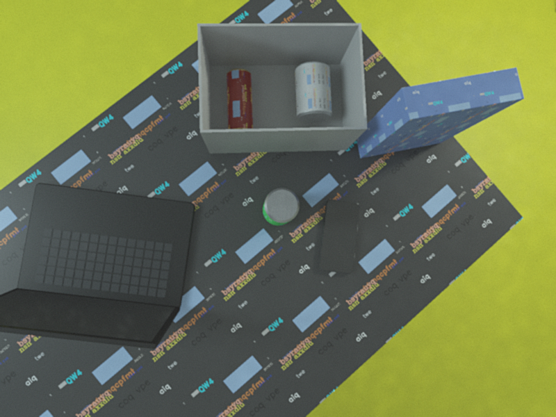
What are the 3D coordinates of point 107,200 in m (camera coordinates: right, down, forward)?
(-0.357, -0.017, 0.858)

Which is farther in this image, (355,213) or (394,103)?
(355,213)

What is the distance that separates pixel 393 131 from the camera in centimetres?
70.2

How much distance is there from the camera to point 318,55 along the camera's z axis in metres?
0.878

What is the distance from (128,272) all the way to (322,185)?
449 mm

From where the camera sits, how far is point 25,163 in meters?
1.483

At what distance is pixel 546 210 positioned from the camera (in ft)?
5.229

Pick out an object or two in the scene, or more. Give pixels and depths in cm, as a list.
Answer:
- box (438, 111): 63.3 cm
- can (239, 99): 84.9 cm
- laptop (100, 267): 84.5 cm

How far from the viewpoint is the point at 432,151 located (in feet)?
3.034

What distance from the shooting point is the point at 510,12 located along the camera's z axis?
165.5 cm

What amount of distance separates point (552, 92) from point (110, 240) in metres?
1.725

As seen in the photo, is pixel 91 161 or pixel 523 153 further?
pixel 523 153

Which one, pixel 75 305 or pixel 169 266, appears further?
pixel 169 266

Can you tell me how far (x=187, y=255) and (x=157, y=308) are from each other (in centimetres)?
12.1

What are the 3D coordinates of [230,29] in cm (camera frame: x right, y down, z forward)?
(-8.8, -33.0, 75.6)

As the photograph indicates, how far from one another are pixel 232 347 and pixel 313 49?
642mm

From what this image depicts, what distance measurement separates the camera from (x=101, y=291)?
84.2 centimetres

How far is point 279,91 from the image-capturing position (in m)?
0.911
